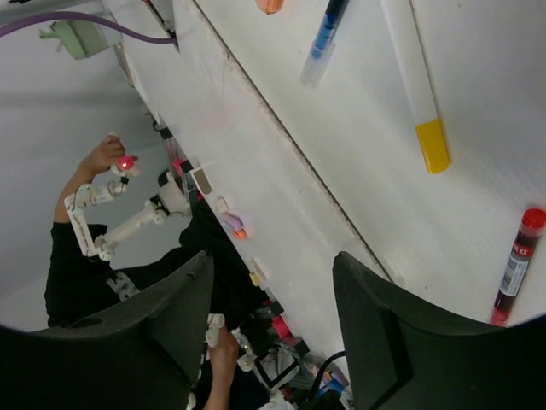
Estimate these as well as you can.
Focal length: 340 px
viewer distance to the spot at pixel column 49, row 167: 129.9 cm.
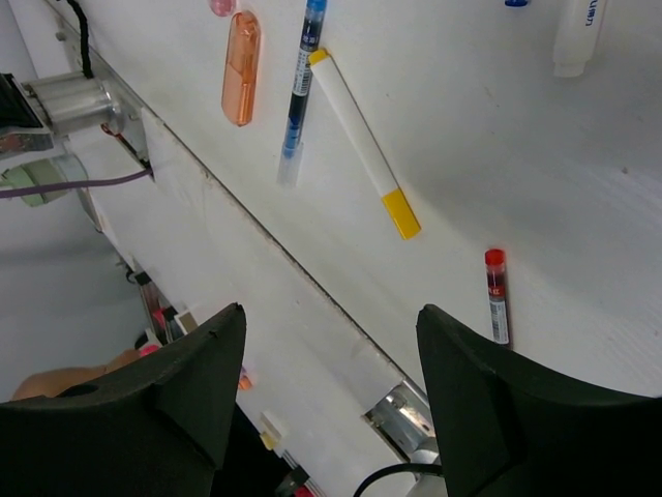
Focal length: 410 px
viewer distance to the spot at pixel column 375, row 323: 33.8 cm.
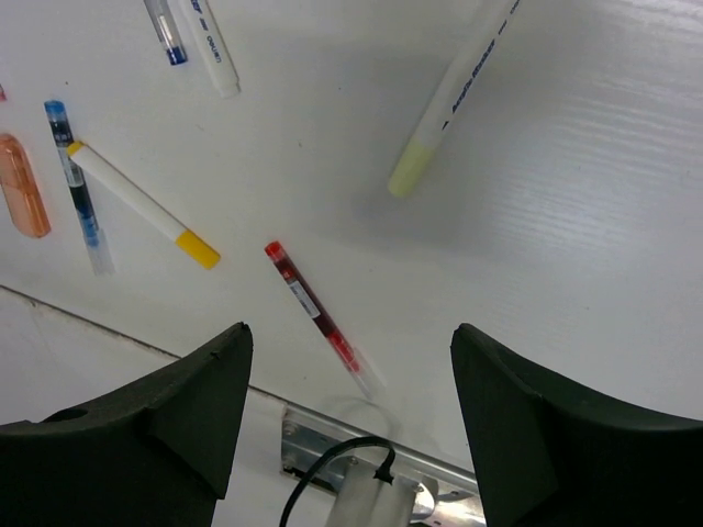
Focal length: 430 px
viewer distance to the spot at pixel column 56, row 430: 5.9 cm.
